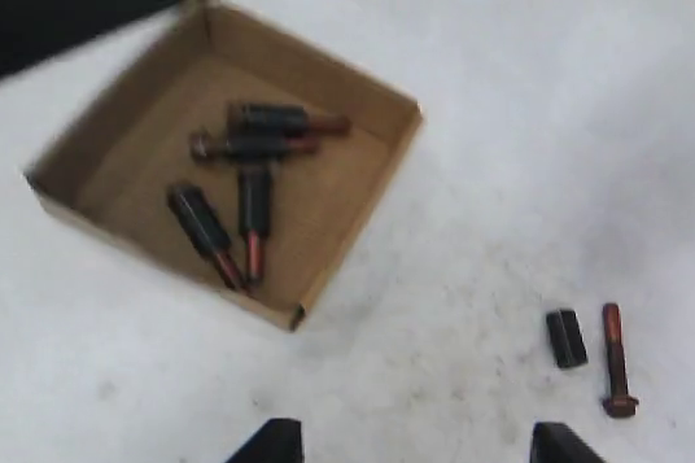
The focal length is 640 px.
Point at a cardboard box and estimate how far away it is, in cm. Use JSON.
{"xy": [103, 178], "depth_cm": 35.9}
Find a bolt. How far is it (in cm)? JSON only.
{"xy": [619, 405], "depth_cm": 36.6}
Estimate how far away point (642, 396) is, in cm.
38.8
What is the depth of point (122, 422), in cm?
31.1
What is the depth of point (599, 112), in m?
0.475
